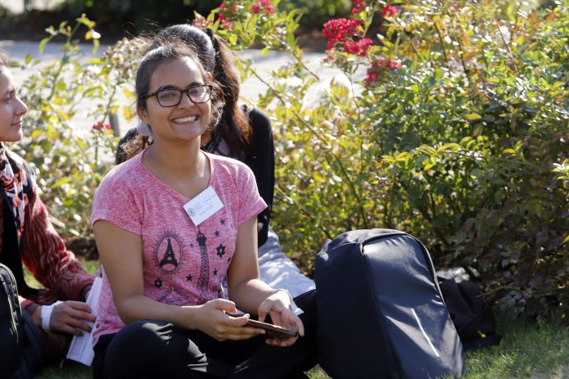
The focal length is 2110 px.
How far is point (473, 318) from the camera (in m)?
7.512
